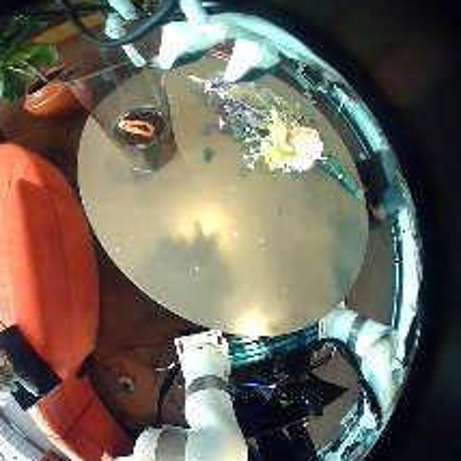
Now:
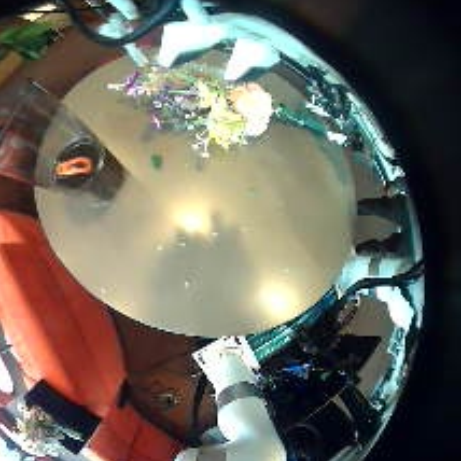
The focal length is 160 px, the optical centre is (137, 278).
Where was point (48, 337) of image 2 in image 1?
[36, 284]
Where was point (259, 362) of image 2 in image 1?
[230, 368]
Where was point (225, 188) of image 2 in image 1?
[257, 201]
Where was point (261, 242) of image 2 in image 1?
[271, 258]
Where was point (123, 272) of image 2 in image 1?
[142, 239]
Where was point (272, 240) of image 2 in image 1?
[280, 260]
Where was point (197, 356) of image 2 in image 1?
[178, 342]
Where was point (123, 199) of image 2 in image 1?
[166, 174]
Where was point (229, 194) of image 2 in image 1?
[258, 207]
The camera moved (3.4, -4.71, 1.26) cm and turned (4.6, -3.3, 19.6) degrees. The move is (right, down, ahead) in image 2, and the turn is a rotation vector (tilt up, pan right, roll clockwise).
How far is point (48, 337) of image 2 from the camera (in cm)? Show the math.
In image 1: (36, 284)
Lens distortion: too large to triangulate
Depth by eye ~ 63.9 cm
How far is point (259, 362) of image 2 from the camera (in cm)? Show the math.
In image 1: (230, 368)
Lens distortion: too large to triangulate
Depth by eye ~ 34.4 cm
